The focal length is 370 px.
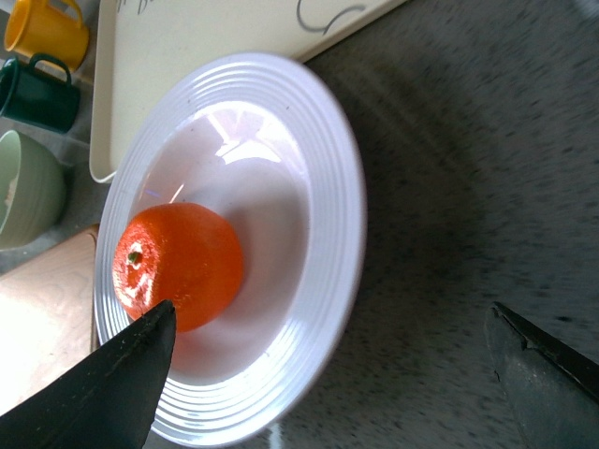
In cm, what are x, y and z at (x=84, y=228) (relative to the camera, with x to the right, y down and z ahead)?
(-20.7, 0.0, 35.6)

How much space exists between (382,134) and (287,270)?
8.6cm

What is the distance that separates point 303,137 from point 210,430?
14.6 centimetres

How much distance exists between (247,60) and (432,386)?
0.189m

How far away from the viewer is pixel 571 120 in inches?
5.48

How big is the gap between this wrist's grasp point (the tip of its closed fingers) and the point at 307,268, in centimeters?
6.4

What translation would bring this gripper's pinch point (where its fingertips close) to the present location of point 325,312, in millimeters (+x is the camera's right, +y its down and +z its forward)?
(3, 12, 52)

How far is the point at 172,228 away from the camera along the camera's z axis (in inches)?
7.49

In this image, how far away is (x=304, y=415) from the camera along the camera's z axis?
0.185 metres

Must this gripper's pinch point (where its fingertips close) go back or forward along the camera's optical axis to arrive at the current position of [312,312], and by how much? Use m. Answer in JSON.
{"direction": "forward", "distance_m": 0.057}

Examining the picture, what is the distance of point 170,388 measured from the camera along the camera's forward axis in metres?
0.205

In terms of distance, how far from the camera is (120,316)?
249mm

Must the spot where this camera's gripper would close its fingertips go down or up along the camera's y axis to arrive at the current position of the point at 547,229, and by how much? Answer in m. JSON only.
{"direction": "up", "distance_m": 0.022}

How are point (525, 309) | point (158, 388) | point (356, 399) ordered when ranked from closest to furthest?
point (158, 388), point (525, 309), point (356, 399)

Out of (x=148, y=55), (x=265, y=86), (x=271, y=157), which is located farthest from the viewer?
(x=148, y=55)

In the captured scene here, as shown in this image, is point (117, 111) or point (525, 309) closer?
point (525, 309)

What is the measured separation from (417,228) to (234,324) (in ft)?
0.382

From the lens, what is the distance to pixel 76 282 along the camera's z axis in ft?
1.132

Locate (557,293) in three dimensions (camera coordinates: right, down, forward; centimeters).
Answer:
(9.3, 2.3, 13.3)

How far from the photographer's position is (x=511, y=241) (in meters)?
0.144

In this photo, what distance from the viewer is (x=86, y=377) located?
6.9cm

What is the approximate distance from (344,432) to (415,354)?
51 mm

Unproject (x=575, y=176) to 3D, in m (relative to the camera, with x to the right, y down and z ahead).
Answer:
(0.101, -0.019, 0.136)

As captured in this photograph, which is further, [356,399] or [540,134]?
[356,399]

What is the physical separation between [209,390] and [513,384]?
0.145 meters

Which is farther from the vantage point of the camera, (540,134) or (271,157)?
(271,157)

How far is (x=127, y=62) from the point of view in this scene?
1.249ft
